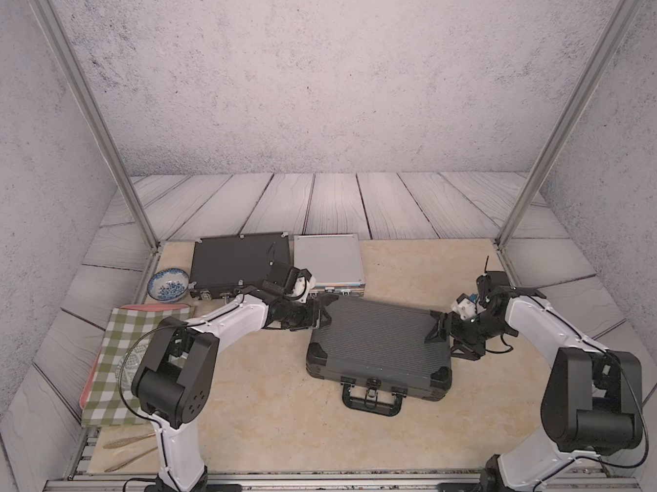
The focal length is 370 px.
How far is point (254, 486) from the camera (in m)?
0.780
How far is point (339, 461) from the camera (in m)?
0.804
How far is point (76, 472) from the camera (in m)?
0.810
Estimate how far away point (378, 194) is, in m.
1.138
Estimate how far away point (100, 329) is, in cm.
96.7
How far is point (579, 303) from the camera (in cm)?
93.3
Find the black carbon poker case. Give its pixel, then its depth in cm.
(233, 258), 112.1 cm
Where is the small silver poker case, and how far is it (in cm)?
(336, 262), 109.8 cm
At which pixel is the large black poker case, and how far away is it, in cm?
(380, 354), 86.7 cm
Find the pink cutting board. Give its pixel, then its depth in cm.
(161, 306), 105.9 cm
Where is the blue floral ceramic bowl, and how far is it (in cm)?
(169, 285), 110.4 cm
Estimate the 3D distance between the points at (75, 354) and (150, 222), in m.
0.497
